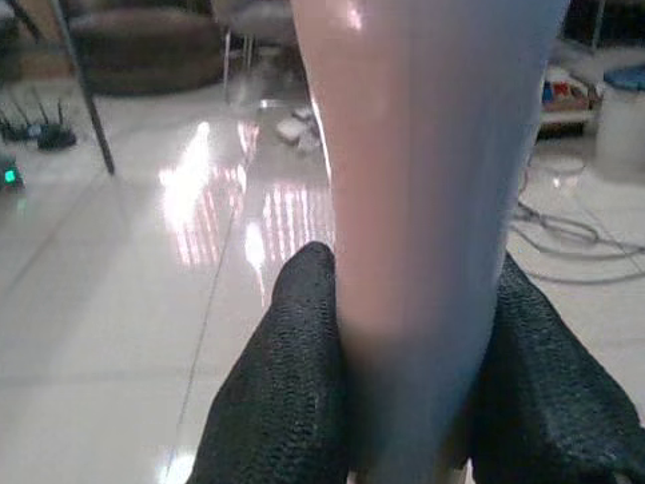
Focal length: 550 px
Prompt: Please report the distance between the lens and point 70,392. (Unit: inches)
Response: ~40.5 inches

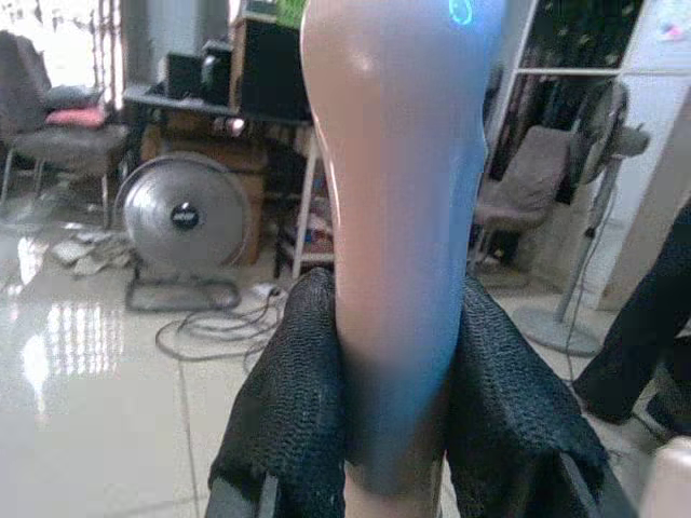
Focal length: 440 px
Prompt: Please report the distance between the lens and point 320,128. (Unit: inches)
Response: ~2.5 inches

